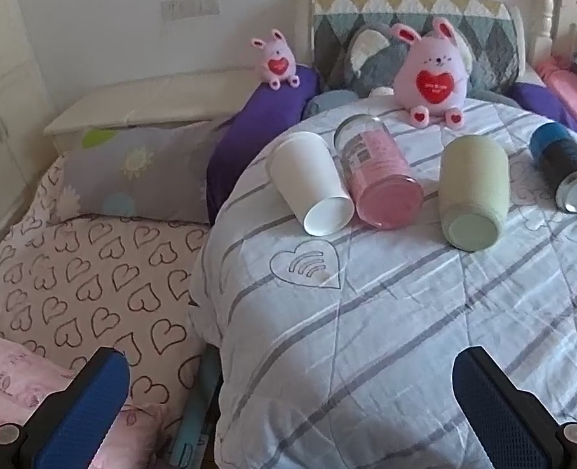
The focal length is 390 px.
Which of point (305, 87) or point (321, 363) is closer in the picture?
point (321, 363)

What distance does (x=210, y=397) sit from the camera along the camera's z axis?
84.1cm

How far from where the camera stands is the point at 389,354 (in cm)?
28.0

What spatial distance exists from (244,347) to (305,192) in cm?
15.1

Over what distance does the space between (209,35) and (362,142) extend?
1.286 meters

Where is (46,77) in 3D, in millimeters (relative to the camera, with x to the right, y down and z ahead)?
(-1282, -836, 1667)

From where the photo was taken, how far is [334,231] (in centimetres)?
38.3

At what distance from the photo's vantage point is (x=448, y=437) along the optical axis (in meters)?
0.233

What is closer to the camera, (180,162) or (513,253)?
(513,253)

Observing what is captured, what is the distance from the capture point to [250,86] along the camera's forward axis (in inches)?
52.99

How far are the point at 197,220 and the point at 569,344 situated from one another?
3.192ft

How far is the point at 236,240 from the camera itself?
395 mm

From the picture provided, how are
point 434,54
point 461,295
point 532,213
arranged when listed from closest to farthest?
point 461,295
point 532,213
point 434,54

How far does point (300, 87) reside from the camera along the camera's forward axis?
1035 millimetres

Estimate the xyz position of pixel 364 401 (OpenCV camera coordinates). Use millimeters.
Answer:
(55, 120, 261)

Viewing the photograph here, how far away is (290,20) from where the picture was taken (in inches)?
50.88

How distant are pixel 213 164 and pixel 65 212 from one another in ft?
2.281

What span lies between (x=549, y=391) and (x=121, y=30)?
6.020ft

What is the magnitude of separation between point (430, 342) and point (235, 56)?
144.6 centimetres

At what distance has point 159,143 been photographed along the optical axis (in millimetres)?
1132

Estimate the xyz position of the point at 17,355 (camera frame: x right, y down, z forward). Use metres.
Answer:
(-0.527, 0.234, 0.603)

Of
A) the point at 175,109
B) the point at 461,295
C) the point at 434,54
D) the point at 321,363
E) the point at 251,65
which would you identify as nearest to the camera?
the point at 321,363
